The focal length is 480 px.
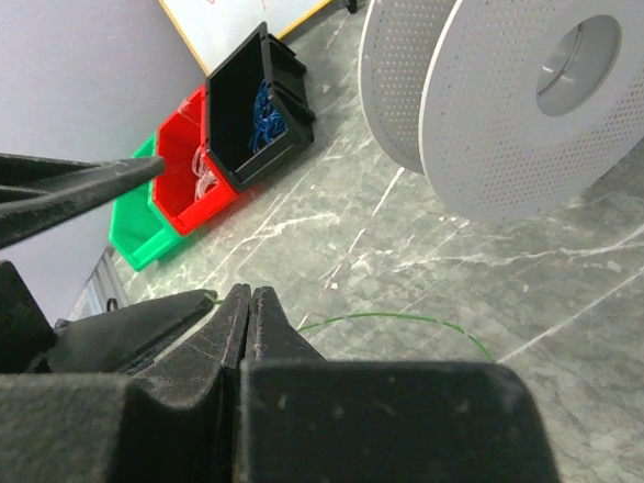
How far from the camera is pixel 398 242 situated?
0.439 m

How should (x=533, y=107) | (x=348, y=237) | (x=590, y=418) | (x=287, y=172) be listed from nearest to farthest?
(x=533, y=107) < (x=590, y=418) < (x=348, y=237) < (x=287, y=172)

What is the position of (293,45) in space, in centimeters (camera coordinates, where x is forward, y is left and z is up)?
(67.3, 4.2, 27.9)

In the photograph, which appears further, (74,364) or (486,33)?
(486,33)

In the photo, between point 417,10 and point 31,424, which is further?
point 417,10

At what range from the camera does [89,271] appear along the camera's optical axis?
892 mm

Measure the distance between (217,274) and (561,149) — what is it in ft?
1.416

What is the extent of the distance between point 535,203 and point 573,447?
0.149 m

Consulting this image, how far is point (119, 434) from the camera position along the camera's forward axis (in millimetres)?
33

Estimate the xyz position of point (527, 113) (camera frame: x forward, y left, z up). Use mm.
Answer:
(263, -108, 68)

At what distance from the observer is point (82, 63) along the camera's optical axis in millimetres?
721

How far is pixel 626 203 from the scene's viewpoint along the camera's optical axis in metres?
0.328

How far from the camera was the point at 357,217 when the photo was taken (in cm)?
48.1

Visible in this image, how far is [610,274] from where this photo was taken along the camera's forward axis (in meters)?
0.321

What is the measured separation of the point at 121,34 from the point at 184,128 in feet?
0.677

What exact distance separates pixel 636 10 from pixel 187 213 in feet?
1.685

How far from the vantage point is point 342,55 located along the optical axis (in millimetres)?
587

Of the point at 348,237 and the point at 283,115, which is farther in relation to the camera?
the point at 283,115

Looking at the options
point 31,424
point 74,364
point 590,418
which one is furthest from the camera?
point 590,418

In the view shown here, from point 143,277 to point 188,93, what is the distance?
0.337 meters

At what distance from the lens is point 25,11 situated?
0.652 m

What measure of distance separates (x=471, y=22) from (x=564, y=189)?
0.150 m

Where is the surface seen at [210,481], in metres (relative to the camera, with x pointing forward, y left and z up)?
(0.061, 0.015, -0.031)
